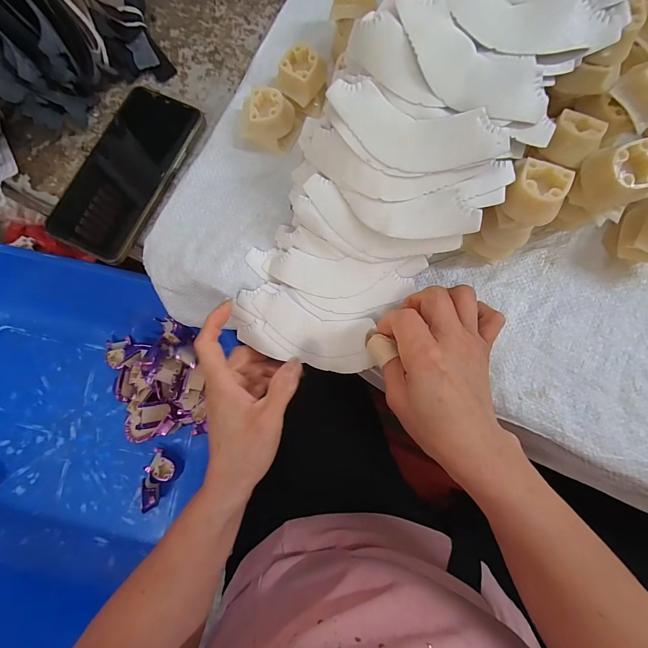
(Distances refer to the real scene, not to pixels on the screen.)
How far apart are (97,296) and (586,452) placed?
64.8 centimetres

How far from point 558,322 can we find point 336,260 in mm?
190

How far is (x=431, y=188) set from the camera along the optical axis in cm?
21.9

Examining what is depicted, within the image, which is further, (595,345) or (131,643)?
(595,345)

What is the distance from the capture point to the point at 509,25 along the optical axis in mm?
195

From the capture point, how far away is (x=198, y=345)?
24.2 centimetres

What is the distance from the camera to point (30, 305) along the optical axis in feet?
1.81

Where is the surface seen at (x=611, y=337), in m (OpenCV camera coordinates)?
(0.235, 0.011, 0.264)

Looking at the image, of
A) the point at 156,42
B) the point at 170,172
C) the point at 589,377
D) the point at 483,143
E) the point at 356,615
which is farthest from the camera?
the point at 156,42

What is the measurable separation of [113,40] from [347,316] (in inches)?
13.38

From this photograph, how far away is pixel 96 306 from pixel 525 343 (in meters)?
0.60

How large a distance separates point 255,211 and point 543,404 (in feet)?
0.95

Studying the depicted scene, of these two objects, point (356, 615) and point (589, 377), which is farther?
point (589, 377)

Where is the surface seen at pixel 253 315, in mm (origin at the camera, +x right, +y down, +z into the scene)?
(-60, -8, 275)

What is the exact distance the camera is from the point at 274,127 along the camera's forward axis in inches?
10.99

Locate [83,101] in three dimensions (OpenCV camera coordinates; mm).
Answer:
(-231, -214, 310)

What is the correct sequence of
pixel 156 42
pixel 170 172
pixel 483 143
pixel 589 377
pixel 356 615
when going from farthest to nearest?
pixel 156 42
pixel 170 172
pixel 589 377
pixel 356 615
pixel 483 143

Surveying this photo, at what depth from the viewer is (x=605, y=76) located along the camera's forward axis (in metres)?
0.22

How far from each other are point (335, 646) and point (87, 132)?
1.530ft

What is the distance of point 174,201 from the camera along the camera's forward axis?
11.42 inches

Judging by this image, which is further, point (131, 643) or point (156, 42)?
point (156, 42)

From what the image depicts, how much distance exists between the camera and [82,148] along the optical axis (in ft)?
1.01

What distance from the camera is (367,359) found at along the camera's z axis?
0.27m
